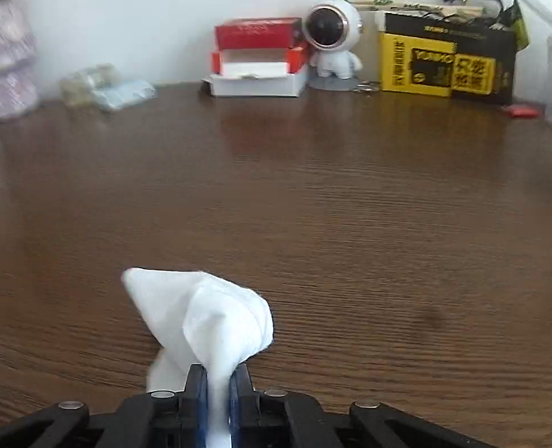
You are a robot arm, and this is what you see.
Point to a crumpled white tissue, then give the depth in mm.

<213, 313>, 136mm

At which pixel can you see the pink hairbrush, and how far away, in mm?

no pink hairbrush visible

